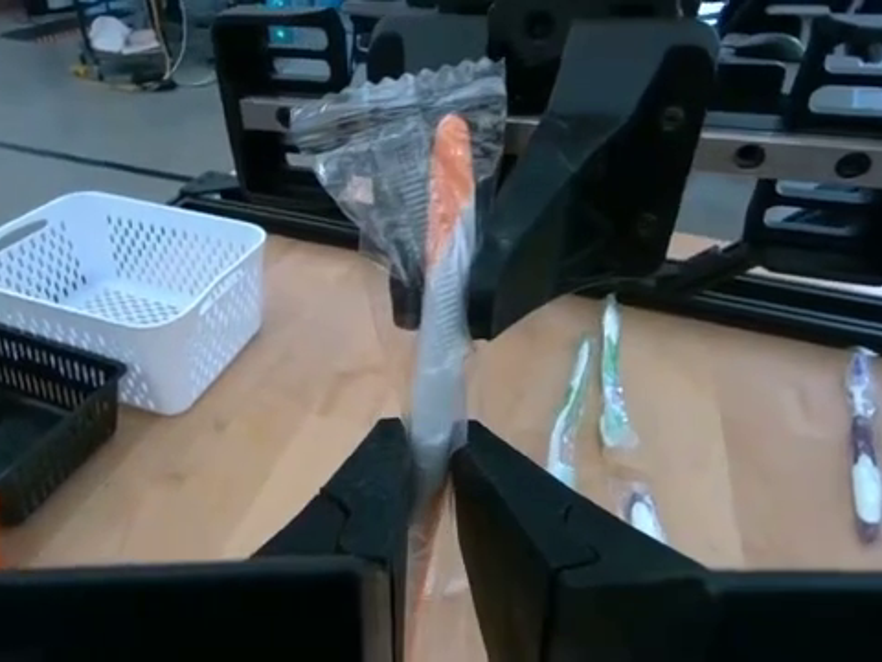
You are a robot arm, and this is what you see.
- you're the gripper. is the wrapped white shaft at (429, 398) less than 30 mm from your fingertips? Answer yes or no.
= Yes.
